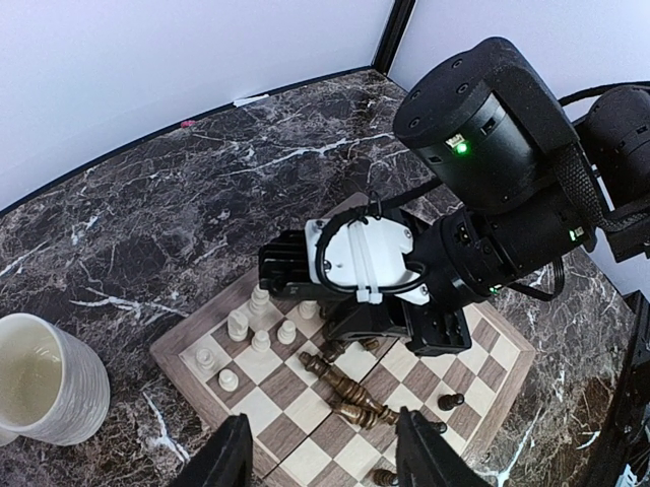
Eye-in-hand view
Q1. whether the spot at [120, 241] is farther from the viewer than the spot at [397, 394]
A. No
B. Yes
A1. B. Yes

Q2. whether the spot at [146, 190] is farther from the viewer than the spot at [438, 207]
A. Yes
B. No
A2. B. No

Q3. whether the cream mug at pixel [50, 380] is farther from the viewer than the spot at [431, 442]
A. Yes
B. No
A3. A. Yes

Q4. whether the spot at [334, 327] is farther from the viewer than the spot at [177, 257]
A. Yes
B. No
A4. B. No

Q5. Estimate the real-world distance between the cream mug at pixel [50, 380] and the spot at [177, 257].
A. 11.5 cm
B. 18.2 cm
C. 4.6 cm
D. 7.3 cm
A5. B. 18.2 cm

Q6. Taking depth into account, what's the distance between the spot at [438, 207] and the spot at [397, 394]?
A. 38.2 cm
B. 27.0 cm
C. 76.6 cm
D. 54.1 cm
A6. B. 27.0 cm

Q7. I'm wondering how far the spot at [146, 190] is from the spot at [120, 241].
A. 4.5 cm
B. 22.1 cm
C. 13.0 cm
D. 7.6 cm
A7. D. 7.6 cm

